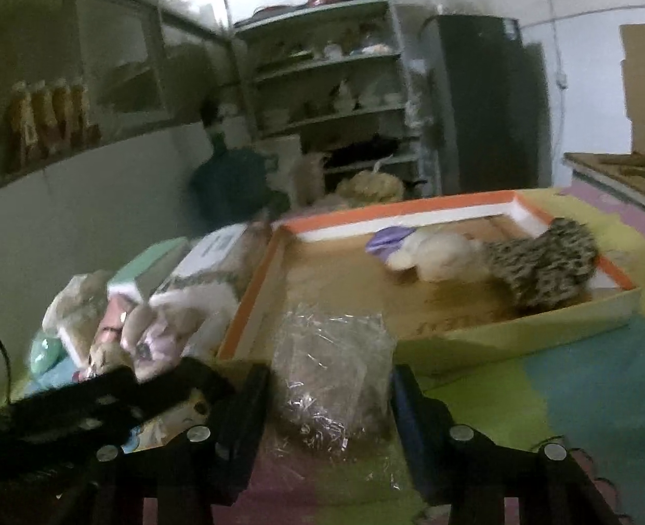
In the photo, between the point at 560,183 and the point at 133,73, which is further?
the point at 560,183

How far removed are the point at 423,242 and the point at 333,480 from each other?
186mm

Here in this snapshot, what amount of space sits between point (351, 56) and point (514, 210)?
1.799 m

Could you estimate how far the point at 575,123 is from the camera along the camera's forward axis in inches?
52.06

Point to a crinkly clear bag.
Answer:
[335,374]

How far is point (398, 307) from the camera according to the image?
247mm

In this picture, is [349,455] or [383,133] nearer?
[349,455]

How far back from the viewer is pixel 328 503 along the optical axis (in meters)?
0.122

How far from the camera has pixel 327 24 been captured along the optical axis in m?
1.815

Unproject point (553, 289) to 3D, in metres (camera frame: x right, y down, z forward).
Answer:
(0.169, 0.017, 0.190)

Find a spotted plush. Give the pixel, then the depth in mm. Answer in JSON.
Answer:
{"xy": [543, 265], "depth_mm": 206}

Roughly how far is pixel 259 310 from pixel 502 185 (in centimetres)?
203.8

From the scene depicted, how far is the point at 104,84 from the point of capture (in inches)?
27.91

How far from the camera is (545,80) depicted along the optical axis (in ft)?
4.768

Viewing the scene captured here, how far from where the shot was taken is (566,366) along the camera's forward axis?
0.150m

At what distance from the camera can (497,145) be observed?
1.685 m

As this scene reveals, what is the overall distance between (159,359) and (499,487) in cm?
24.4

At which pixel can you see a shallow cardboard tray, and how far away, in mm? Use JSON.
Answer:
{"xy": [522, 333], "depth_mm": 160}

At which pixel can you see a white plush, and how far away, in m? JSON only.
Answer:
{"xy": [439, 255], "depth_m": 0.232}

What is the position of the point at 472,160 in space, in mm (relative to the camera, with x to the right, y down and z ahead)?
(901, -636, 1733)

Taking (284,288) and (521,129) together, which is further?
(521,129)
